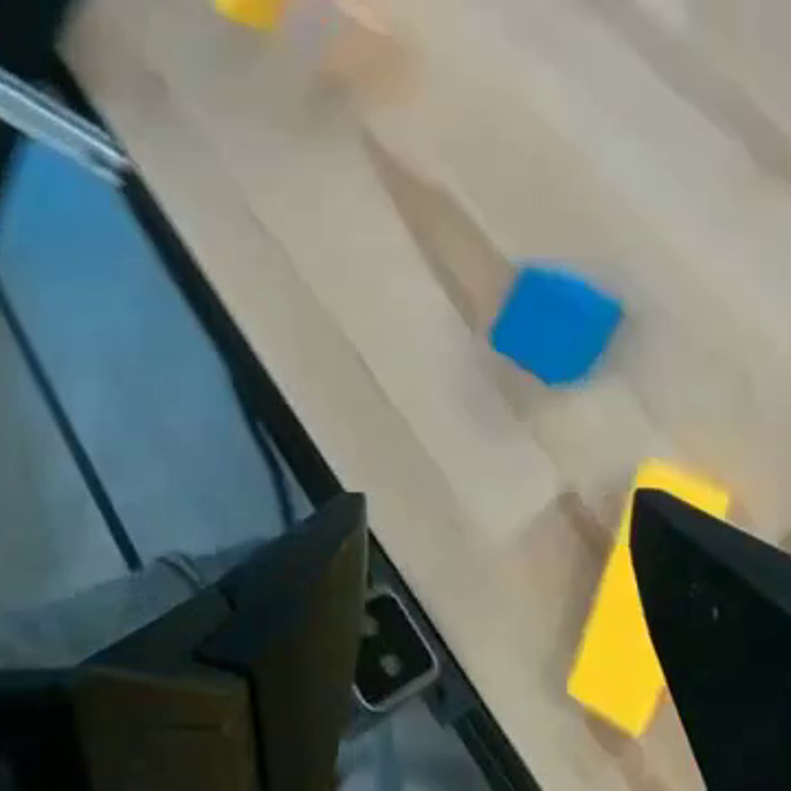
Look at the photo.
[request] If I widen the canvas only on the side opposite where the yellow block @ column 614, row 680 lies relative to the gripper, do I extend the right or left edge?
[reply] Left.
[request] If you push the yellow block @ column 614, row 680 sideways from its left side, as seen from the camera, does it move away from the gripper or toward the gripper?
[reply] Away from the gripper.
